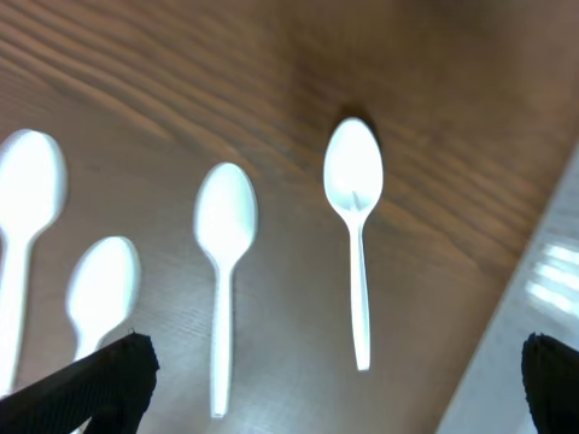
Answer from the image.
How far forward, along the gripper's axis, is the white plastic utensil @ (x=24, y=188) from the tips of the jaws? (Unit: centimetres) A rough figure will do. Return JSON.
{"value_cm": 15}
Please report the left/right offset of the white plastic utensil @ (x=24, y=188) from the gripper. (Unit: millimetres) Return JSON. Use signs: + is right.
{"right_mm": -189}
